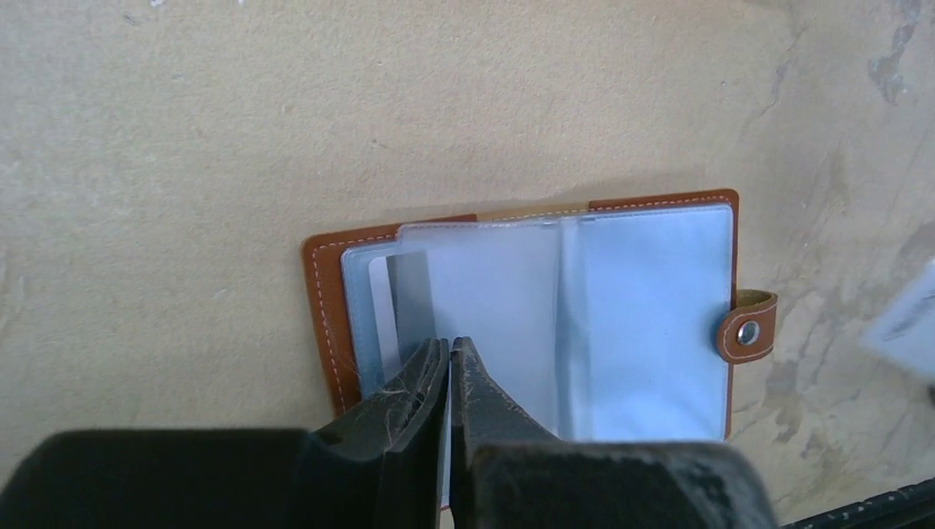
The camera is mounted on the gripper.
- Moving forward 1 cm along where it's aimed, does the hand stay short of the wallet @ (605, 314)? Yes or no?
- Yes
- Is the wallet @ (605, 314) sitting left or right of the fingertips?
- Right!
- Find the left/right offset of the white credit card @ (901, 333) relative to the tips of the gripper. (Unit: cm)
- My estimate is 26.5 cm to the right.
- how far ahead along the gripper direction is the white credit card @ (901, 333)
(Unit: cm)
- 8.0 cm along the approach axis.
